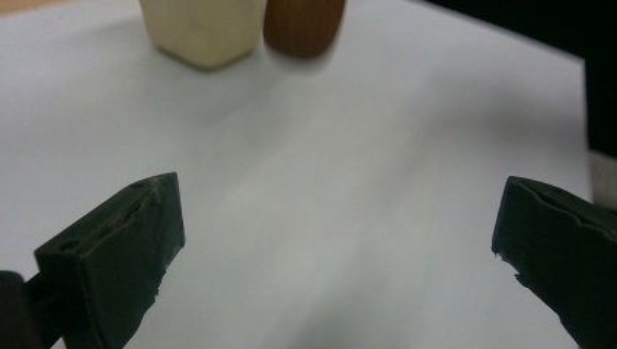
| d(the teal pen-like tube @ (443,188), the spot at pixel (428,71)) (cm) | Not found. |
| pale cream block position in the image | (202,28) |
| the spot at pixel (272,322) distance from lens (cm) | 14.8 |
